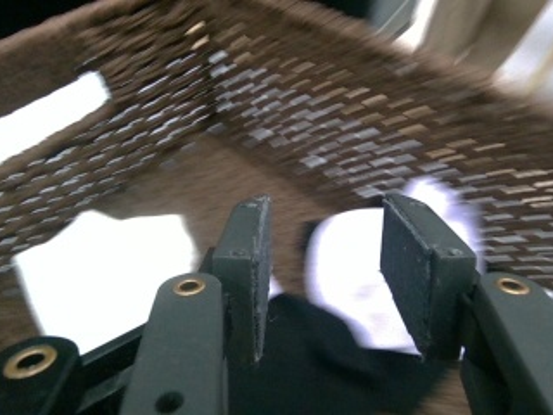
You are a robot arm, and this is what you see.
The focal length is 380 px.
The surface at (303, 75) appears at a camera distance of 23.0 centimeters.
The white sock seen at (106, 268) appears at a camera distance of 20.7 centimeters.
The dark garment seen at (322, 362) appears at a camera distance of 19.3 centimeters.
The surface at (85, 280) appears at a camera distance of 20.4 centimeters.
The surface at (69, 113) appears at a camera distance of 21.0 centimeters.
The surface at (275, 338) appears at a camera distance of 20.0 centimeters.
